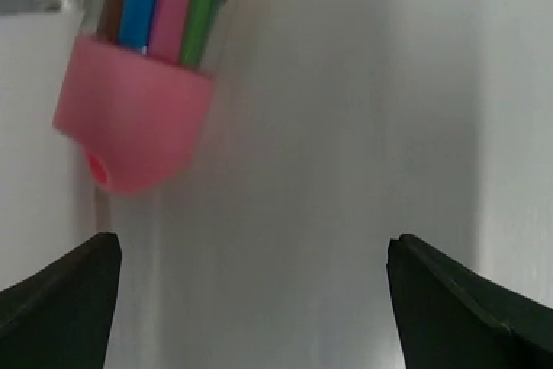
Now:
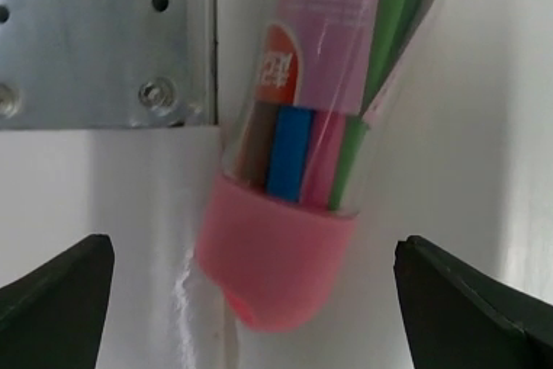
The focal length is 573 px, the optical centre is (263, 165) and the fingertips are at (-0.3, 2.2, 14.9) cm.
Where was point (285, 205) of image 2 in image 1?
[137, 58]
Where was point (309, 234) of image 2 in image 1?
[161, 87]
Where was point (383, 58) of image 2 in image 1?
out of view
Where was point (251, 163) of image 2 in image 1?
[106, 19]
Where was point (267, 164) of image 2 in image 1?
[119, 17]
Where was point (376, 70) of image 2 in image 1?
out of view
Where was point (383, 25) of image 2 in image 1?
out of view
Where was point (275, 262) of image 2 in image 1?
[127, 113]
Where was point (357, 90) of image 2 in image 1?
out of view
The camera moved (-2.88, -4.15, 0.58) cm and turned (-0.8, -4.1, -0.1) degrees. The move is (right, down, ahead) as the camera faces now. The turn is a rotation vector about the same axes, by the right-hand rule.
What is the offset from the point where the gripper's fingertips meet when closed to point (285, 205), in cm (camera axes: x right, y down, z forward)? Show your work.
Same point in image 1: (137, 58)
Lens distortion: small
Corrected for the turn = (137, 58) rotated by (0.8, 4.1, 0.1) degrees = (179, 51)
Parallax in y = 51 - 205 = -154 px
Pixels from centre = 51 - 165 = -114 px
Depth = (focal length × move down - pixels from centre × move ahead) / parallax = (573 × (-4.15) - (-114) × 0.58) / (-154) = (-2377.95 - (-66.12)) / (-154) = -2311.83 / (-154) = 15.0 cm
Right of the camera = (x - centre x) × depth / focal length = (285 - 263) × 15.0 / 573 = 0.6 cm
Down from the camera = (y - centre y) × depth / focal length = (205 - 165) × 15.0 / 573 = 1.0 cm
Offset = (right, down, depth) - fingertips = (0.6, 1.0, 15.0) - (-0.3, 2.2, 14.9) = (0.9, -1.2, 0.1) cm
Between the fingers? maybe
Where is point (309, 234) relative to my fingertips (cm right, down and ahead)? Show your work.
Same point in image 1: (161, 87)
Lens distortion: small
Corrected for the turn = (161, 87) rotated by (0.8, 4.1, 0.1) degrees = (203, 80)
Parallax in y = 80 - 234 = -154 px
Pixels from centre = 80 - 165 = -85 px
Depth = (focal length × move down - pixels from centre × move ahead) / parallax = (573 × (-4.15) - (-85) × 0.58) / (-154) = (-2377.95 - (-49.3)) / (-154) = -2328.65 / (-154) = 15.1 cm
Right of the camera = (x - centre x) × depth / focal length = (309 - 263) × 15.1 / 573 = 1.2 cm
Down from the camera = (y - centre y) × depth / focal length = (234 - 165) × 15.1 / 573 = 1.8 cm
Offset = (right, down, depth) - fingertips = (1.2, 1.8, 15.1) - (-0.3, 2.2, 14.9) = (1.5, -0.4, 0.2) cm
Between the fingers? yes
